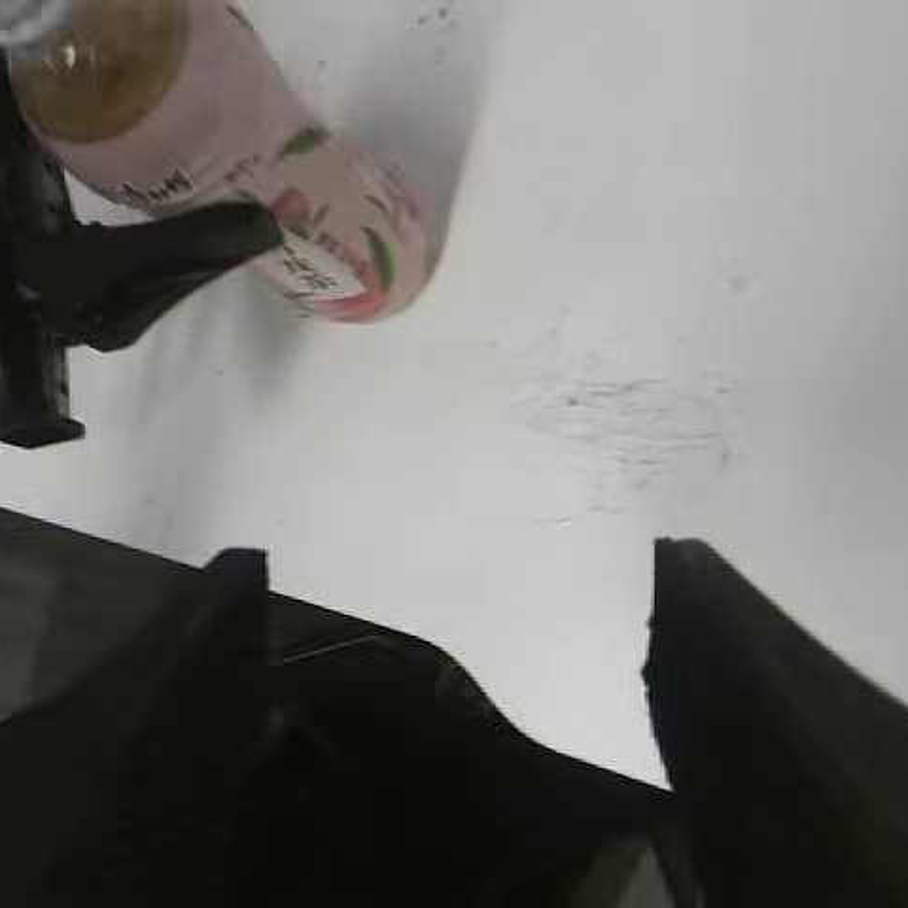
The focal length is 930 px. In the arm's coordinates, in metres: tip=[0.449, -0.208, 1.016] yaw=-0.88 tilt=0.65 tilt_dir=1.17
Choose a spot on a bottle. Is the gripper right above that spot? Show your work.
Bottle: at (220, 135)
Going straight down, the gripper lands at: (665, 567)
Offset right in the image ≈ -0.094 m
Offset up in the image ≈ 0.118 m
Image right, in the arm's axes = (cos(yaw), sin(yaw)) = (cos(-0.88), sin(-0.88)) = (0.637, -0.771)
Image up, in the arm's axes = (-sin(yaw), cos(yaw)) = (0.771, 0.637)
Move = offset right · image right + offset up · image up = -0.094 · (0.637, -0.771) + 0.118 · (0.771, 0.637) = (0.031, 0.148) m
Target = tip + move = (0.449, -0.208) + (0.031, 0.148) = (0.480, -0.060) m
Length of the move = √(0.031² + 0.148²) = 0.151 m
Lined up (within 0.02 m)? 0.151 ≥ 0.02, so no
